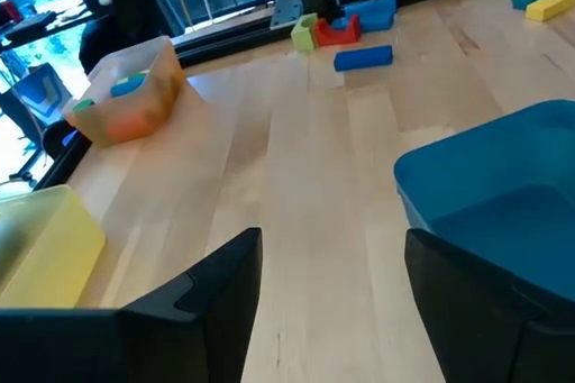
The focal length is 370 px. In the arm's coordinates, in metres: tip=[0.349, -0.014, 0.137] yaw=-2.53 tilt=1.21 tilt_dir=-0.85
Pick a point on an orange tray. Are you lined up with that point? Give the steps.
Orange tray: pixel (137, 91)
Going straight down, the gripper lands: below the picture
Error right in the picture ≈ -0.240 m
Error up in the picture ≈ 0.363 m
Picture right, in the arm's axes = (cos(yaw), sin(yaw)) = (cos(-2.53), sin(-2.53)) = (-0.819, -0.574)
Picture up, in the arm's axes = (-sin(yaw), cos(yaw)) = (0.574, -0.819)
Move = error right × picture right + error up × picture up = -0.240 × (-0.819, -0.574) + 0.363 × (0.574, -0.819) = (0.405, -0.160) m
Target = tip + move = (0.349, -0.014) + (0.405, -0.160) = (0.754, -0.174) m
Length of the move = √(0.405² + (-0.160)²) = 0.435 m
Lined up (within 0.02 m)? 0.435 ≥ 0.02, so no
